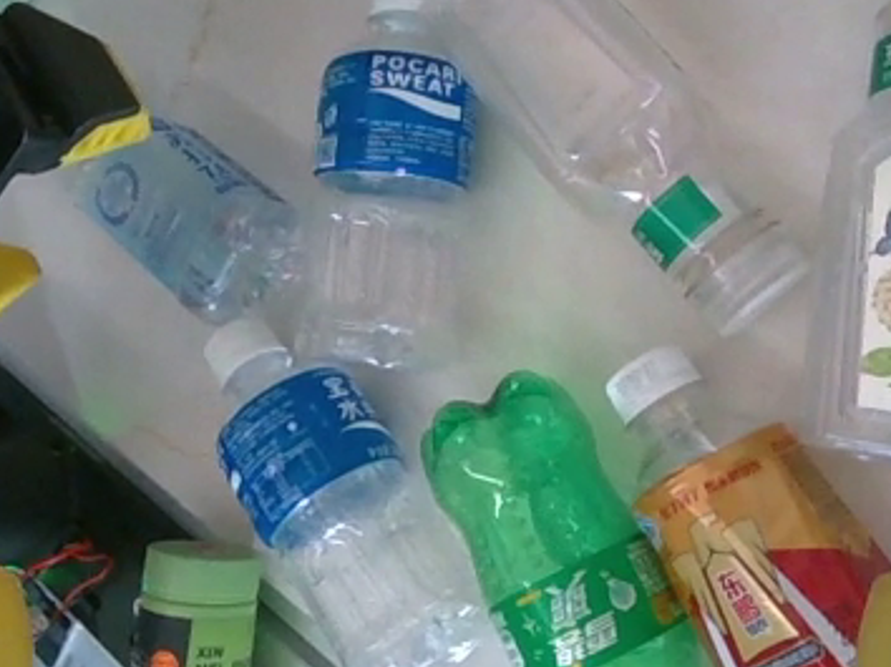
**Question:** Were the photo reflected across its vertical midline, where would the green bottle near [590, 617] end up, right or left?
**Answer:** Left

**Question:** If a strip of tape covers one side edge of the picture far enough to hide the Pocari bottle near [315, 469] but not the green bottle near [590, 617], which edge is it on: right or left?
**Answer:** Left

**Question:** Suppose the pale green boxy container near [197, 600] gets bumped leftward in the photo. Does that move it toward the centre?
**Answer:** No

